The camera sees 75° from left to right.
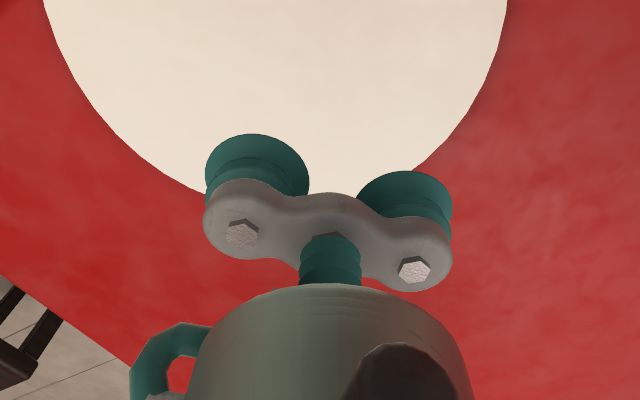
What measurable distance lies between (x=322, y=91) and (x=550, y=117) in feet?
0.53

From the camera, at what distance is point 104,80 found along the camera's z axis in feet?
0.87

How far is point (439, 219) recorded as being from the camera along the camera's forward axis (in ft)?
0.39

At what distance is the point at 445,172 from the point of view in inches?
12.47

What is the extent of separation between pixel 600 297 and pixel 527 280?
0.250 feet

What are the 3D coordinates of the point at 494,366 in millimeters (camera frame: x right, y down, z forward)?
(191, 183, 455)

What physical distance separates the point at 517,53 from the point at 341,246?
0.742 feet

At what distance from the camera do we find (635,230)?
1.126ft

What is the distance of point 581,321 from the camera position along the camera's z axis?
16.11 inches

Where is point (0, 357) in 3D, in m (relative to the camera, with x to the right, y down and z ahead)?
(-0.733, 0.362, 0.953)

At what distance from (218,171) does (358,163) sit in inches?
7.25

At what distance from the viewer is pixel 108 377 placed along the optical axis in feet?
6.04

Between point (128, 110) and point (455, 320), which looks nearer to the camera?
point (128, 110)

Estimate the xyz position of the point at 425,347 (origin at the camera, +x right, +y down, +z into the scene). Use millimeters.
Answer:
(16, 22, 63)

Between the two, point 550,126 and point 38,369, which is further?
point 38,369

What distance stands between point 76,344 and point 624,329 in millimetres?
1899

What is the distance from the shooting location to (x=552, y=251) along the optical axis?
359 millimetres

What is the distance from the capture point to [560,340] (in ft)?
1.40

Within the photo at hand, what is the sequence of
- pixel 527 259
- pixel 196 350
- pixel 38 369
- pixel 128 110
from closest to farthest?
1. pixel 196 350
2. pixel 128 110
3. pixel 527 259
4. pixel 38 369

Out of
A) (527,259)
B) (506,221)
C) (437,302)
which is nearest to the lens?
(506,221)

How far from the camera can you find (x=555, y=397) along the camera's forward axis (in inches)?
19.14

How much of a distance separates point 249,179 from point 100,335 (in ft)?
1.39

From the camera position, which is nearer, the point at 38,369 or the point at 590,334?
the point at 590,334
